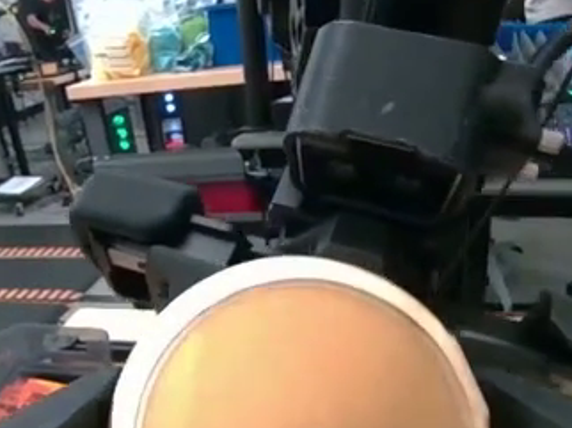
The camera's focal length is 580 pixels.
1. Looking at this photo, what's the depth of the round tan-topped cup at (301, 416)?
Approx. 0.089 m
